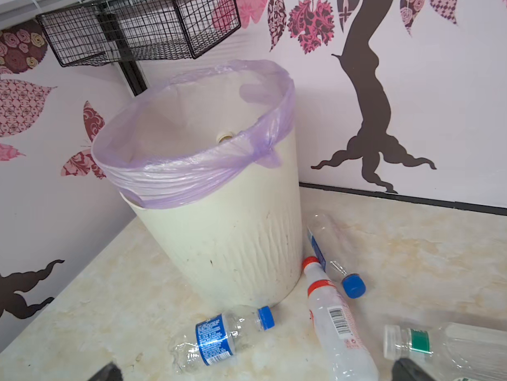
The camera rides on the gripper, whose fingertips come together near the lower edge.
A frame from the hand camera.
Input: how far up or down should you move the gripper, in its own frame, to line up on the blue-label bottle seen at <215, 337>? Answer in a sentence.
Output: The up/down move of the end effector in its own frame that lines it up with the blue-label bottle seen at <215, 337> is 231 mm down.
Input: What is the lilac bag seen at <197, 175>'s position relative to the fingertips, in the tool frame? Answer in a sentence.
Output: Move 53 mm left, 1 mm up and 193 mm forward.
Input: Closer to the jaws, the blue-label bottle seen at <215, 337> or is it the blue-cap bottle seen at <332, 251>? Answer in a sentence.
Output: The blue-label bottle sits closer.
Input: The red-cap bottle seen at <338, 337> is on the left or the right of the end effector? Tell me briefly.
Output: Right, no doubt.
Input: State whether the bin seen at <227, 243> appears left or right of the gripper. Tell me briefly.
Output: My answer: left.
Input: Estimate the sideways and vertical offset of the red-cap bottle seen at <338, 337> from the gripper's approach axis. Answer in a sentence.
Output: The sideways and vertical offset from the gripper's axis to the red-cap bottle seen at <338, 337> is 107 mm right and 197 mm down.
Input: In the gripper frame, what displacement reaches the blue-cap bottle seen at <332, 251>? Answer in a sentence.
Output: The hand-frame displacement from the fingertips to the blue-cap bottle seen at <332, 251> is 131 mm right, 165 mm down and 319 mm forward.
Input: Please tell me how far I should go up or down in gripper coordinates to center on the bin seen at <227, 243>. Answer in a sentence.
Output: The up/down offset of the bin seen at <227, 243> from the tool axis, in the gripper frame, is 91 mm down.
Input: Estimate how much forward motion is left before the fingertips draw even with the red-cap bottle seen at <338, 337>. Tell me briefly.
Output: About 185 mm along the axis.
